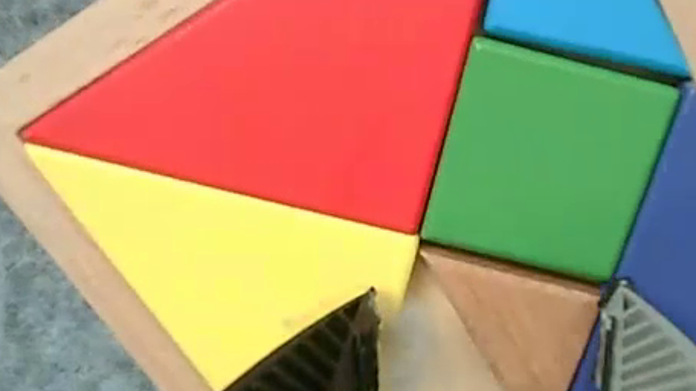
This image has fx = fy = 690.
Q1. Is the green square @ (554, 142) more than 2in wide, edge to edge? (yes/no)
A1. No.

